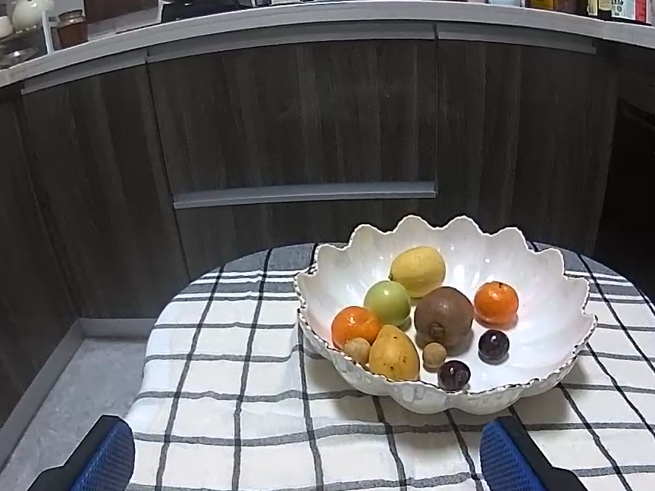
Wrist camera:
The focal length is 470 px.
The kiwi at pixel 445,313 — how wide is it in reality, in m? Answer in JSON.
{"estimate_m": 0.06}

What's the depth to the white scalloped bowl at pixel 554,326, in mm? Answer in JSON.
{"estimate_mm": 407}

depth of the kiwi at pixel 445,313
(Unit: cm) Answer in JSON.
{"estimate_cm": 41}

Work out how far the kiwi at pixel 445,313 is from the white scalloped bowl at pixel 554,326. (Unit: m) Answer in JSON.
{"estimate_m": 0.12}

